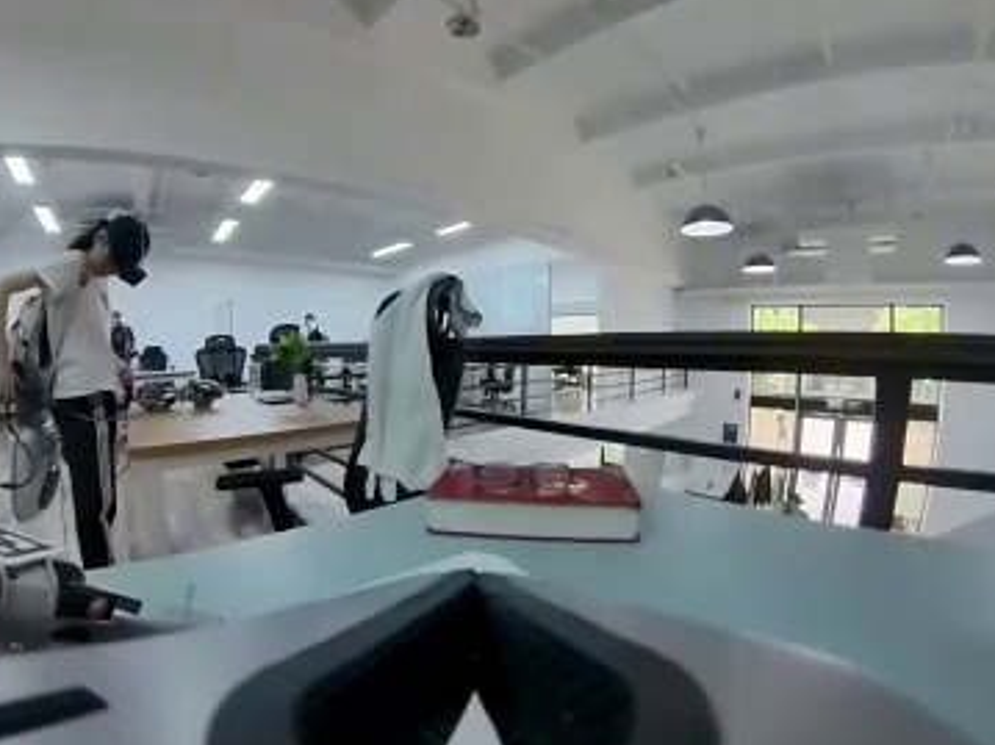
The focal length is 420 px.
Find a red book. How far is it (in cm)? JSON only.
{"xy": [591, 508], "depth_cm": 48.3}
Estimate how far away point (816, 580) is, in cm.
34.8
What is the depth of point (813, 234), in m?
5.046
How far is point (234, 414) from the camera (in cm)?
143.1
